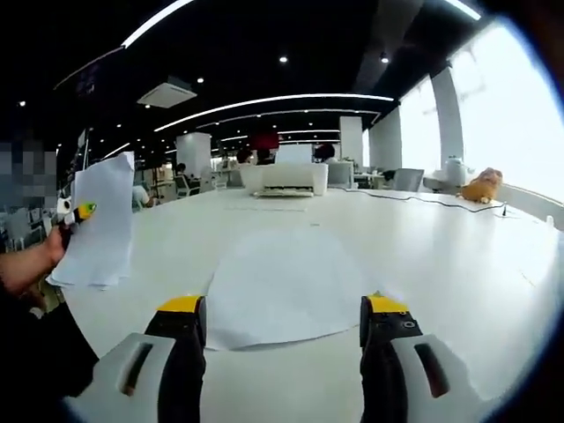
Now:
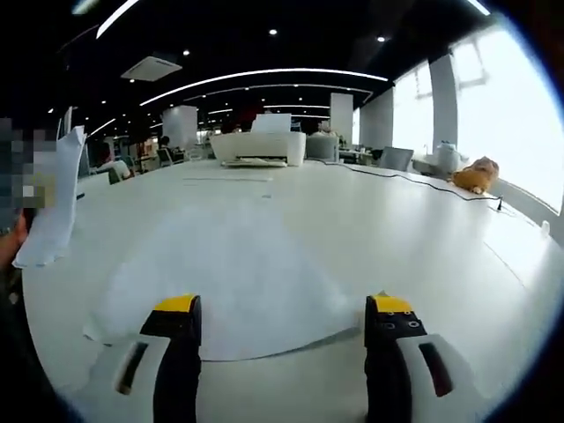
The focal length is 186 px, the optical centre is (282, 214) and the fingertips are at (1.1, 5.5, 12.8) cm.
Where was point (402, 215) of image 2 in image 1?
[420, 233]
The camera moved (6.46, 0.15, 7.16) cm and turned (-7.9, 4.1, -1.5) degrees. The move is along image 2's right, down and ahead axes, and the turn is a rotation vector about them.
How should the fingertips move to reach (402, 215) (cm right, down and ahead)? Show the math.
In image 1: (420, 233)
Lens distortion: too large to triangulate
Estimated depth ≈ 28.0 cm
Right of the camera ≈ 21.2 cm
Down from the camera ≈ 0.2 cm
Offset = (right, down, depth) - fingertips = (21.2, 0.2, 28.0) - (1.1, 5.5, 12.8) = (20.1, -5.3, 15.2) cm
If I closed now, would that point be between the fingertips? no
